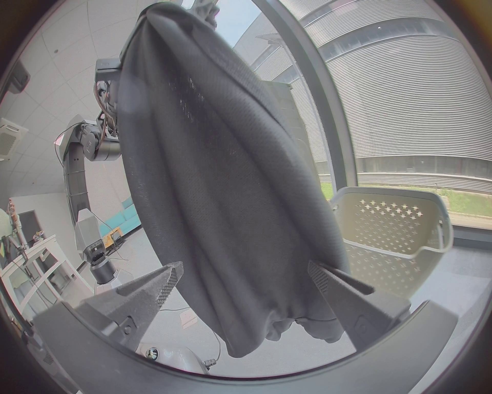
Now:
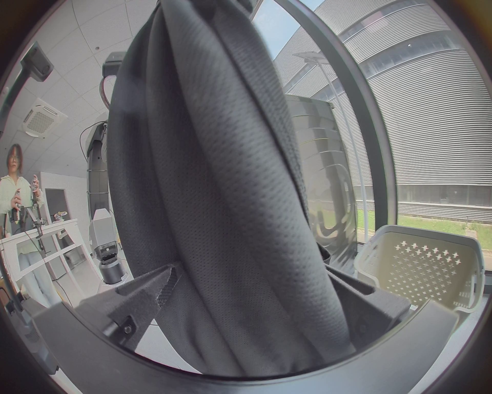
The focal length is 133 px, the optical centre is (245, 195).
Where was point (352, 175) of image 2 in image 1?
[312, 148]
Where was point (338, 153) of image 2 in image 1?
[297, 129]
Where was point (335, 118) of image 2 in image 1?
[293, 98]
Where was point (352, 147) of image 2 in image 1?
[311, 124]
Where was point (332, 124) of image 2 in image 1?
[291, 104]
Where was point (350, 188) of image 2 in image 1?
[311, 160]
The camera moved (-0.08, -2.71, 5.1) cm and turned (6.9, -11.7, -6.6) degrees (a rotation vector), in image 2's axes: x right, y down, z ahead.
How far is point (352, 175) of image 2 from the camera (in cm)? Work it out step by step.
Match in image 1: (312, 148)
Lens distortion: too large to triangulate
Estimated depth ≈ 46.4 cm
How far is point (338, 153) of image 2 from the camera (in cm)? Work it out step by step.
Match in image 1: (297, 129)
Lens distortion: too large to triangulate
Estimated depth ≈ 42.6 cm
